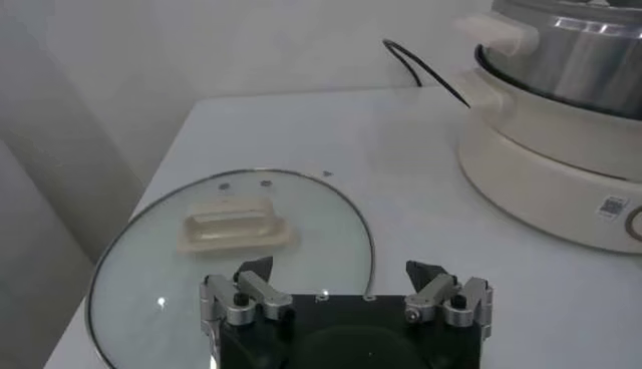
Question: The point at 586,88 is how far from the camera?
a: 27.0 centimetres
b: 135.2 centimetres
c: 79.0 centimetres
d: 46.2 centimetres
Answer: a

Question: What's the camera depth reading for the point at 545,285?
a: 52.2 centimetres
b: 30.8 centimetres
c: 18.2 centimetres
Answer: b

Question: Camera distance of the point at 104,117?
a: 64.7 centimetres
b: 16.9 centimetres
c: 33.0 centimetres
Answer: a

Question: Assess if the point at 205,69 is at a larger distance from the camera than the point at 587,28.
a: Yes
b: No
Answer: a

Question: How far away from the viewer does the point at 467,28 sit?
a: 21.9 centimetres
b: 31.6 centimetres
c: 45.5 centimetres
d: 65.6 centimetres
Answer: b

